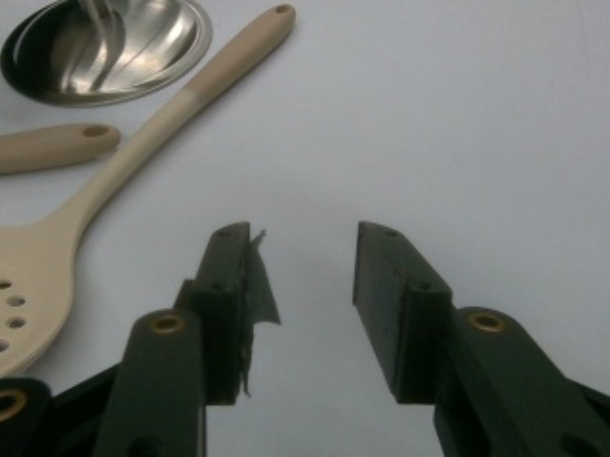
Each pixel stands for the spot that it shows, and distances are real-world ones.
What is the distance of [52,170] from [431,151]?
0.686 feet

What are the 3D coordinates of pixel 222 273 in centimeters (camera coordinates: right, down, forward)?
(-1.7, 0.9, 8.1)

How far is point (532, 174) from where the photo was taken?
22.8 cm

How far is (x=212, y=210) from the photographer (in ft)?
0.67

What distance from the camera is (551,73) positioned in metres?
0.28

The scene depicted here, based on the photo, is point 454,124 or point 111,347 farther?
point 454,124

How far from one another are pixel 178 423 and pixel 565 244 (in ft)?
0.68

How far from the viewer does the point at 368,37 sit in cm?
29.5

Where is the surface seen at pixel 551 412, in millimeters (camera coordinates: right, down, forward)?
(30, 22, 53)

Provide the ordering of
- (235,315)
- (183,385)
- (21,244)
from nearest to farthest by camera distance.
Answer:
1. (183,385)
2. (235,315)
3. (21,244)

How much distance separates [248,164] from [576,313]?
0.17 metres

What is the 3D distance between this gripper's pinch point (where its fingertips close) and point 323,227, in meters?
0.09

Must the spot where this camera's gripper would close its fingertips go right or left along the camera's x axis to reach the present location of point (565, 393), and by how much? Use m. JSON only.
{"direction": "right", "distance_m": 0.036}

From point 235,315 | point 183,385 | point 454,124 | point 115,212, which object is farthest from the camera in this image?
point 454,124

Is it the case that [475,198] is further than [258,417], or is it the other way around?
[475,198]

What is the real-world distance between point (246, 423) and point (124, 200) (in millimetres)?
124

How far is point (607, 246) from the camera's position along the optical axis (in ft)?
0.67

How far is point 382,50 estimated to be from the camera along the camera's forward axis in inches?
11.25

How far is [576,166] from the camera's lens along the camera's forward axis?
23.2 cm

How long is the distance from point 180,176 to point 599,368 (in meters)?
0.20

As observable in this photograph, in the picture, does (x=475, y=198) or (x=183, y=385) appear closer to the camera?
(x=183, y=385)

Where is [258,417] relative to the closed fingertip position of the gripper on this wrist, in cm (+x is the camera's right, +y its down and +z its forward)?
(-1.6, 6.3, 4.1)

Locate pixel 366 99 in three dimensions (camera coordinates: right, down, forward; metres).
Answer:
(0.037, -0.078, 0.257)

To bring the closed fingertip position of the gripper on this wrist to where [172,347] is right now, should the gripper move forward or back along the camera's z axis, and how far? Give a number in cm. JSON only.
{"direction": "back", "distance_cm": 5.0}

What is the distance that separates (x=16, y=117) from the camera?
0.780 ft

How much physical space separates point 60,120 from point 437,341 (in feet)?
0.82

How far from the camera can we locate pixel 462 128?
245mm
